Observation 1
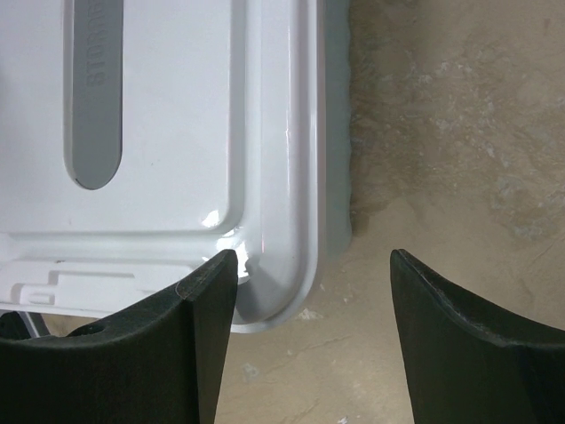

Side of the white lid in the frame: left.
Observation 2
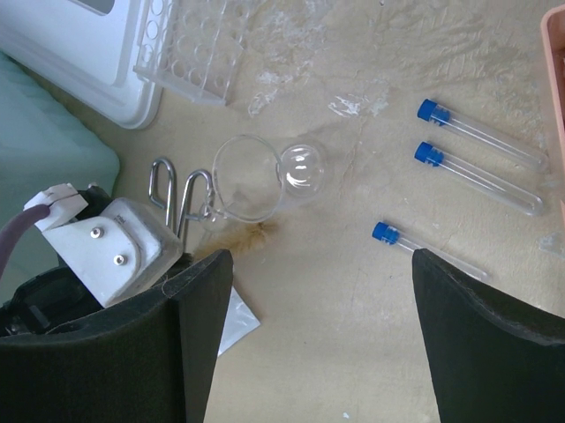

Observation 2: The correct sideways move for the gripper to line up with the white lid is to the left.
